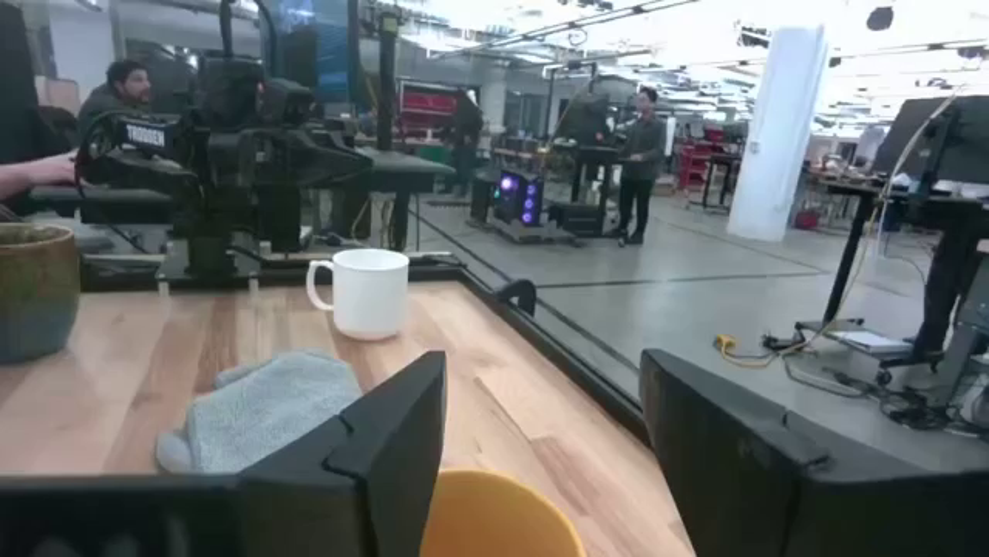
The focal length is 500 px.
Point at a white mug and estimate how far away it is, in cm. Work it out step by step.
Position in the image: (365, 291)
Endpoints: (357, 249), (357, 339)
Span in the image = 339 − 249 = 90 px
Physical span ≈ 10.4 cm
Depth = focal length × physical span / span in the image = 500 × 10.4 / 90 = 57.8 cm
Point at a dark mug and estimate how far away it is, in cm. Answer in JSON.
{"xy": [34, 302], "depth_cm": 43.9}
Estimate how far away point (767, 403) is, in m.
0.08
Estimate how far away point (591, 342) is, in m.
2.93
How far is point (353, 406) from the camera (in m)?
0.08
